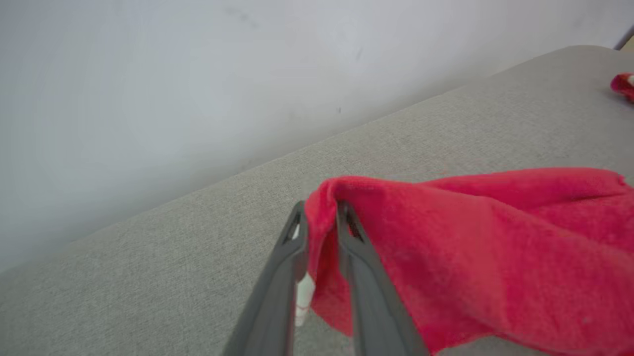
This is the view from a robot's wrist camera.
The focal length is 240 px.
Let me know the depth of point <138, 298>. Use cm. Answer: 17
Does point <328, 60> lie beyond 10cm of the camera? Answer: yes
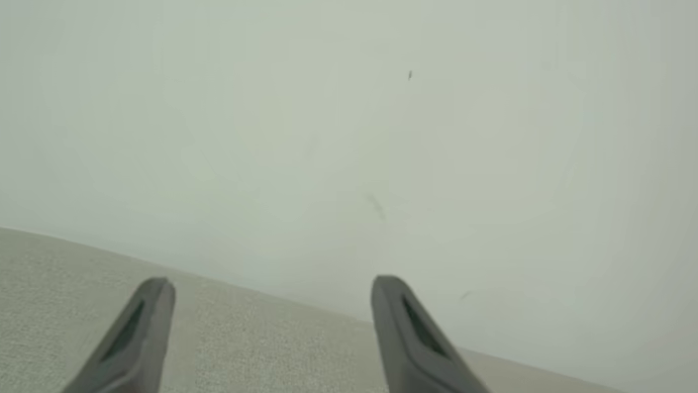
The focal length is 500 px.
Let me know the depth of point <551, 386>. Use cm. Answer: 47
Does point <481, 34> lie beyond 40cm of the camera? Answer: yes
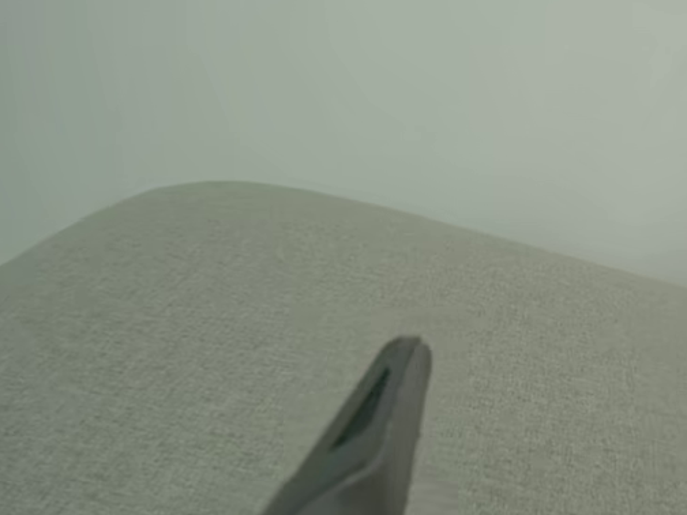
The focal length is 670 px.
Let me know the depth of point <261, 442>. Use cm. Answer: 26
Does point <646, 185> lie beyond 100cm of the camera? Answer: no
